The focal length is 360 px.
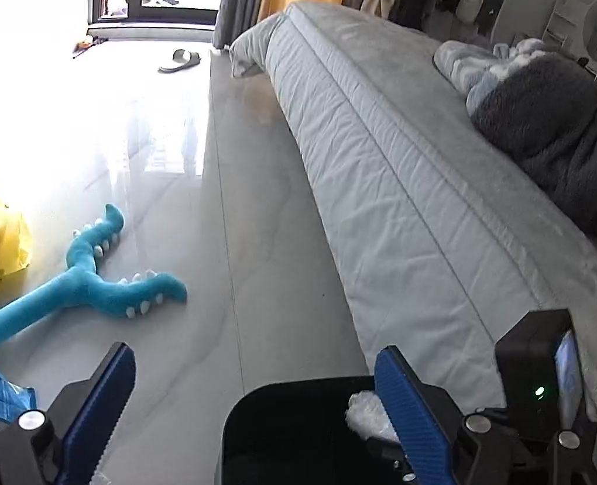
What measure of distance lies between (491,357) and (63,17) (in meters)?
1.869

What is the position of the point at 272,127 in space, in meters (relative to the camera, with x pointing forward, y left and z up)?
(1.164, 0.081, 0.384)

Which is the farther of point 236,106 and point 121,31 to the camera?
point 121,31

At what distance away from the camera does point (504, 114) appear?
0.377 metres

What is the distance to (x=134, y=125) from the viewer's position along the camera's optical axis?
996 millimetres

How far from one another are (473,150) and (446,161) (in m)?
0.049

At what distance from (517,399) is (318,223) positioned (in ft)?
2.532

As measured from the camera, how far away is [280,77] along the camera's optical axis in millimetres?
845

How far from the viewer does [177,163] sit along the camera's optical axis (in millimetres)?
916

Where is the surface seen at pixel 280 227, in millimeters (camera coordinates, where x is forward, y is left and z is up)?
(848, 42, 36)

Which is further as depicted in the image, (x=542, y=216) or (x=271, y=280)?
(x=271, y=280)

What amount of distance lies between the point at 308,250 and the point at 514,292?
572mm

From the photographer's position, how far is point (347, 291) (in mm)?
509

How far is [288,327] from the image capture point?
26.26 inches

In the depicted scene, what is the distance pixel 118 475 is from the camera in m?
0.398

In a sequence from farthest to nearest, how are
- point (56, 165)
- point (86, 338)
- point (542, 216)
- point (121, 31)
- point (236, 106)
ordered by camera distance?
point (121, 31)
point (236, 106)
point (56, 165)
point (86, 338)
point (542, 216)

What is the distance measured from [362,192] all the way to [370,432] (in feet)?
1.058

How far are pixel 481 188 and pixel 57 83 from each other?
1487mm

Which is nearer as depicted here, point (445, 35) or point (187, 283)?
point (187, 283)

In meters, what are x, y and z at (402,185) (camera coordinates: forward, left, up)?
(0.421, -0.127, 0.069)

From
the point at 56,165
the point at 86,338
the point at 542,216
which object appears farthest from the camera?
the point at 56,165

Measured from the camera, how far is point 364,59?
0.569m

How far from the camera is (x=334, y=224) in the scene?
1.797ft
